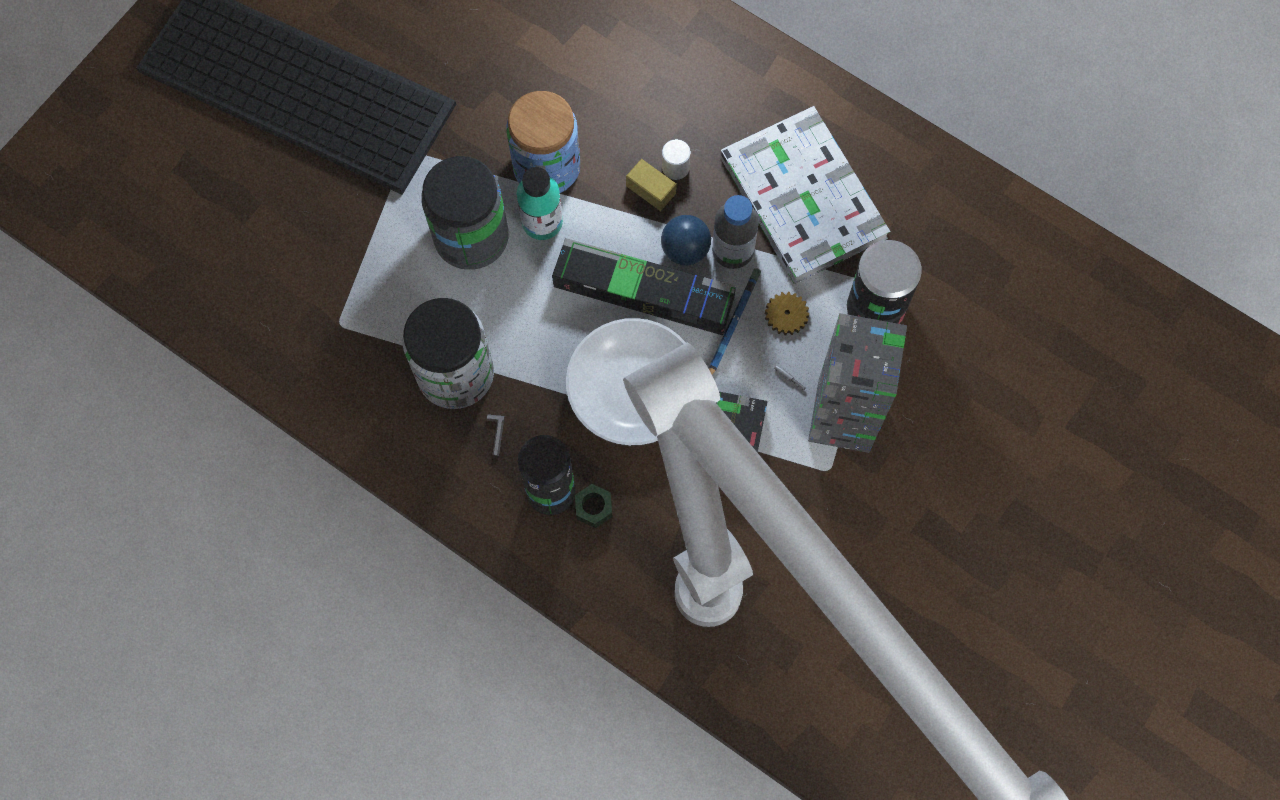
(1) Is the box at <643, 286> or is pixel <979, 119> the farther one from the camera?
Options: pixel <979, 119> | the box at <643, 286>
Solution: pixel <979, 119>
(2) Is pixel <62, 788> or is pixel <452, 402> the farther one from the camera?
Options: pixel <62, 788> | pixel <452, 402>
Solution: pixel <62, 788>
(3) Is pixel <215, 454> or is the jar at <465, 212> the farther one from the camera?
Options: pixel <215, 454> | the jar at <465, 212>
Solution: pixel <215, 454>
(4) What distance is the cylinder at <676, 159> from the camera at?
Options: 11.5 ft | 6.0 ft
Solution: 6.0 ft
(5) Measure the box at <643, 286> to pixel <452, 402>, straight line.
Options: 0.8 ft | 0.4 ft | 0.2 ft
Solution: 0.8 ft
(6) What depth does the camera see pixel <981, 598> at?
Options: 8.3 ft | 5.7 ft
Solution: 5.7 ft
